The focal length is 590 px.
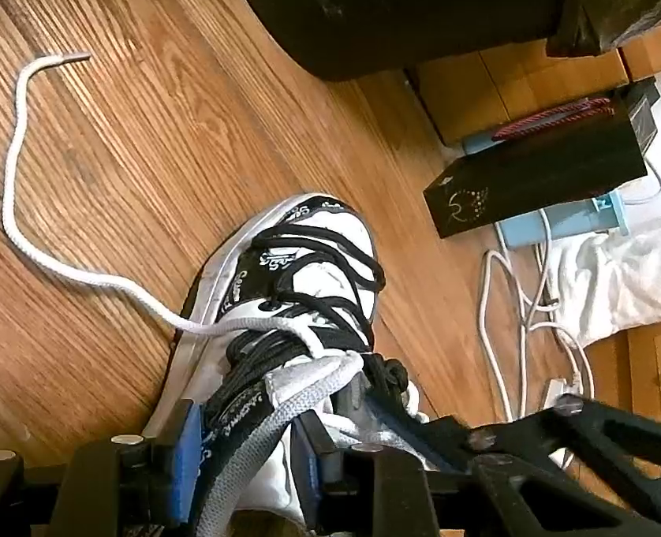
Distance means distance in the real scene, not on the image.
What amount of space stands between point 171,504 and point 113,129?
0.21m

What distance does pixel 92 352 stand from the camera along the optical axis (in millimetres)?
223

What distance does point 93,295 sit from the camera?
23.0cm

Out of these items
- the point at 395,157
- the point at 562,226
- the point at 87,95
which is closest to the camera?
the point at 87,95

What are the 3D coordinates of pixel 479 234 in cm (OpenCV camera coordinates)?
(18.7, -4.2, 72.0)

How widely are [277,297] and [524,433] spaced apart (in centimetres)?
11.5

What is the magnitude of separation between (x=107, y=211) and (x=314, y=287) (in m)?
0.10

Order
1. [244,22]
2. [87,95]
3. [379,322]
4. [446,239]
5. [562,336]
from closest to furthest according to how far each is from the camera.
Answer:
[87,95]
[244,22]
[379,322]
[446,239]
[562,336]

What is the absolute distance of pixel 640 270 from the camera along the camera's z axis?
88.5 cm

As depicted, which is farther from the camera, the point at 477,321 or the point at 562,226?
the point at 562,226

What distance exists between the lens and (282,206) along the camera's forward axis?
310 mm

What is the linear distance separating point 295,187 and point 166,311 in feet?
0.52

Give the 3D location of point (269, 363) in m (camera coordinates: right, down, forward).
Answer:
(-0.019, 0.029, 0.181)

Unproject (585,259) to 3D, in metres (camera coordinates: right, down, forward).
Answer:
(0.444, -0.017, 0.953)

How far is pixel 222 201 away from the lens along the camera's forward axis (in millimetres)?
317

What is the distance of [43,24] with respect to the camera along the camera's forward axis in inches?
9.26

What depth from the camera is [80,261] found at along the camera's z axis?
0.749 ft

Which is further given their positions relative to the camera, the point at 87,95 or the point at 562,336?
the point at 562,336

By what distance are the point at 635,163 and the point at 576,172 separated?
0.06m

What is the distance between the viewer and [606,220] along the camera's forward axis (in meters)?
0.72

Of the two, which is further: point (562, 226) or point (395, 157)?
point (562, 226)

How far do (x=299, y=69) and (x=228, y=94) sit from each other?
0.340 feet

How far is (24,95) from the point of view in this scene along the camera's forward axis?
21.5 centimetres
